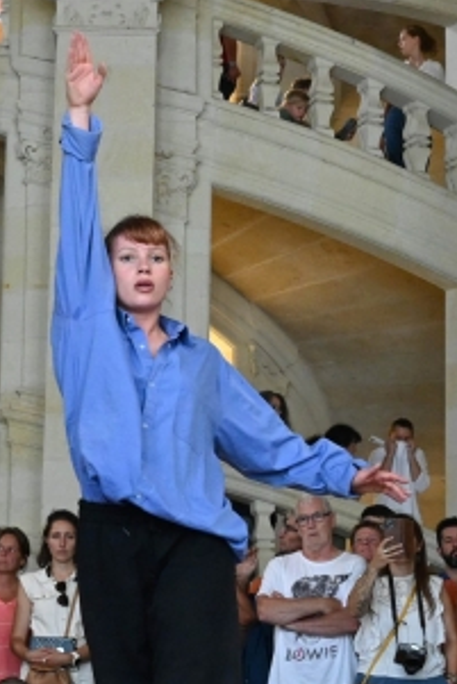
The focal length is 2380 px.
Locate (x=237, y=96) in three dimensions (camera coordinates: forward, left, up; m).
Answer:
(18.38, -0.07, 1.90)

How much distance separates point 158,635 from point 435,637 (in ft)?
15.1

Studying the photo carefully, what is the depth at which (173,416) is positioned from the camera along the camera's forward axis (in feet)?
19.3

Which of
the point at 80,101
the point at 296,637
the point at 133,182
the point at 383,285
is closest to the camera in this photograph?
the point at 80,101

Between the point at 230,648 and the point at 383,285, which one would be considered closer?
the point at 230,648

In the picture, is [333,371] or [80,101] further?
[333,371]

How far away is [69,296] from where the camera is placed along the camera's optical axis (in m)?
5.90

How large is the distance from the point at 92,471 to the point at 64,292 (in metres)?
0.45

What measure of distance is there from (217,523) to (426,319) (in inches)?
505

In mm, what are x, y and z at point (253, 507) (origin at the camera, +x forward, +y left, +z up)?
(14896, -156, -1034)

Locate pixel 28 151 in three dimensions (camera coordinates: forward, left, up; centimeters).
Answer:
(1552, 130, 124)

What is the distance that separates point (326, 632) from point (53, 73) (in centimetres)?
634

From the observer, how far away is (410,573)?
1043cm

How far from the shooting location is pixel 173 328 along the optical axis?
6.06 meters

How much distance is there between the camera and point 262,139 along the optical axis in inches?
628

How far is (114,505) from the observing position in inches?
232

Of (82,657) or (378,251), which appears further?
(378,251)

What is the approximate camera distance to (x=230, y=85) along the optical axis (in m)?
16.7

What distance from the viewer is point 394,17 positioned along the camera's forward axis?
747 inches

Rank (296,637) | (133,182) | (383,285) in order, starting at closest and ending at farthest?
(296,637), (133,182), (383,285)

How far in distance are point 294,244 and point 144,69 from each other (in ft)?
10.7

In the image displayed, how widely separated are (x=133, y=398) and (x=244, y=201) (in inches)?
399

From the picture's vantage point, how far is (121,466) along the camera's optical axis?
19.0ft
